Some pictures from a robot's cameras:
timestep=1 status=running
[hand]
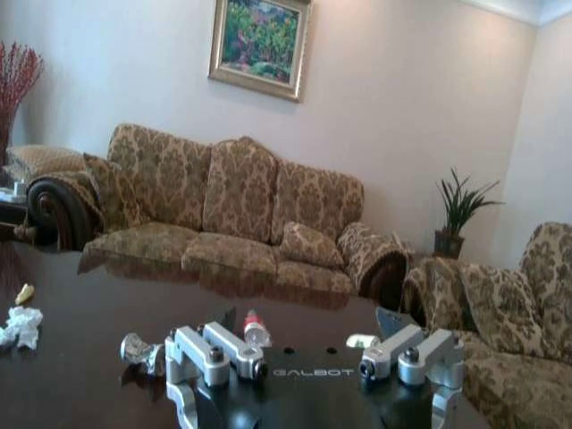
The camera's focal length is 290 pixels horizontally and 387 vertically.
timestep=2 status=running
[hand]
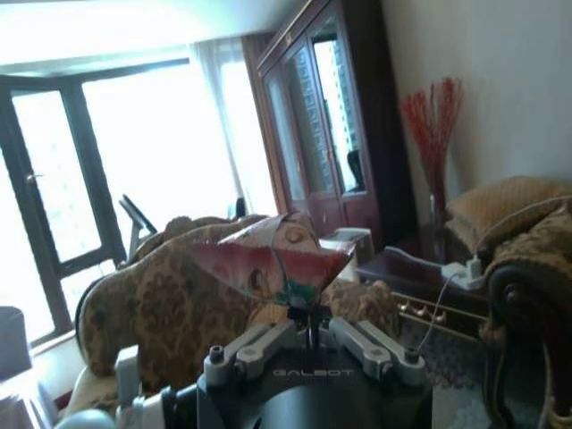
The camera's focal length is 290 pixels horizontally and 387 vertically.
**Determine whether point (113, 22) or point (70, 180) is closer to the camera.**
Point (113, 22).

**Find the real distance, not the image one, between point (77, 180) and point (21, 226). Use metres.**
Roughly 0.59 m.

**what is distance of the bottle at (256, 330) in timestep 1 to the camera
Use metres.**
Roughly 0.89 m.

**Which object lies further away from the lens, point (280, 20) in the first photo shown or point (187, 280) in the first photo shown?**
Point (280, 20) in the first photo shown.

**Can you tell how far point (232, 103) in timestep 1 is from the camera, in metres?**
Roughly 2.61 m.

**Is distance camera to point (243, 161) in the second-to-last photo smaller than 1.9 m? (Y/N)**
N.

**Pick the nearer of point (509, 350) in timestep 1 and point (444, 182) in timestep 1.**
Point (509, 350) in timestep 1.

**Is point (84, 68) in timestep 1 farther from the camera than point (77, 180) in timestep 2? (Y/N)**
N.

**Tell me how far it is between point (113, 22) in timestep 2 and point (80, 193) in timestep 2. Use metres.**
Roughly 1.40 m.

